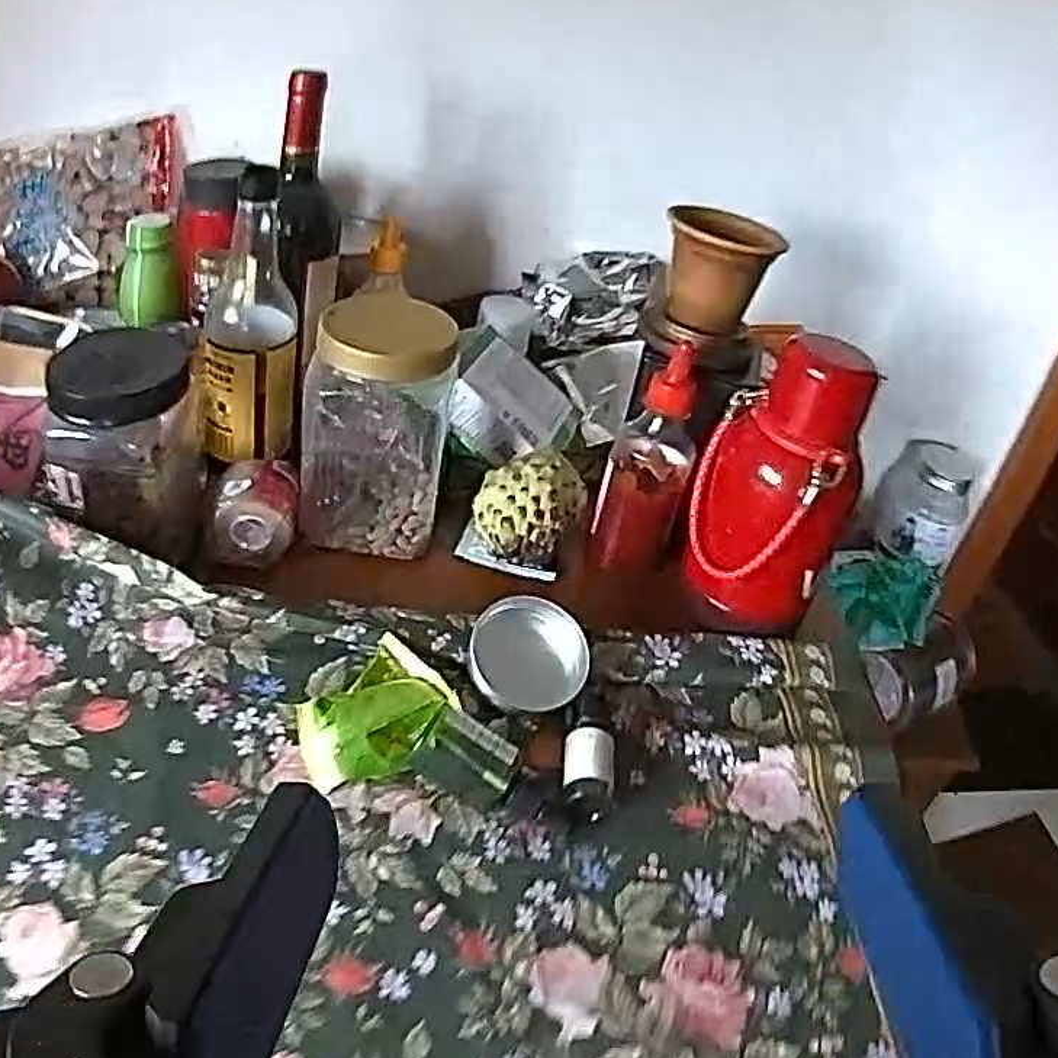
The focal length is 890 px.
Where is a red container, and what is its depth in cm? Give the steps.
Pixel: (775, 491)
Edges: (701, 459), (853, 506)
Size in pixels = √((853 - 701)² + (506 - 459)²) = 159 px
True size ≈ 10.3 cm
Distance from the camera = focal length × true size / size in pixels = 890 × 10.3 / 159 = 57.7 cm
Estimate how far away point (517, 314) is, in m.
0.733
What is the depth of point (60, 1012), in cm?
6.5
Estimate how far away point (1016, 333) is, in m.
0.862
